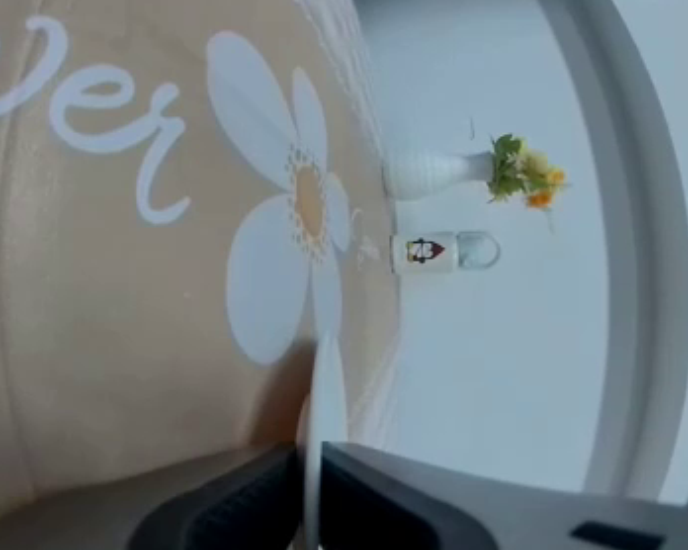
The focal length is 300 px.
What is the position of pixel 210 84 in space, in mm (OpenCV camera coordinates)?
(-40, -61, 79)

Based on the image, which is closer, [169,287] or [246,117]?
[169,287]

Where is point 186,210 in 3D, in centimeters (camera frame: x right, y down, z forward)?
(-3.9, -1.7, 6.8)

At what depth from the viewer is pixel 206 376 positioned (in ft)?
0.228

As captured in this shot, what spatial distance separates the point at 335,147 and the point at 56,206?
0.207 m

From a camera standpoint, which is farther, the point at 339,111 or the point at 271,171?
the point at 339,111

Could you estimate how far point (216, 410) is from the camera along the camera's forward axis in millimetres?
72

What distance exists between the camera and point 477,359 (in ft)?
2.327

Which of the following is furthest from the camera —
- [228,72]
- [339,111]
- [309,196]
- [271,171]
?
[339,111]

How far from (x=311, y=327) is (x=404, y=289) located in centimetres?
63.8

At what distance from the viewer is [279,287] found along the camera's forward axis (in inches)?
4.56

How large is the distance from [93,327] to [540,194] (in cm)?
55.3

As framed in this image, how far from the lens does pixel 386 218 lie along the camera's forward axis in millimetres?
524

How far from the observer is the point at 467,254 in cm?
55.4

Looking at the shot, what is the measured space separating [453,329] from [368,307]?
19.38 inches

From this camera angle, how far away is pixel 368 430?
0.996 feet

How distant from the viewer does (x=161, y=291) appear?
2.28 inches
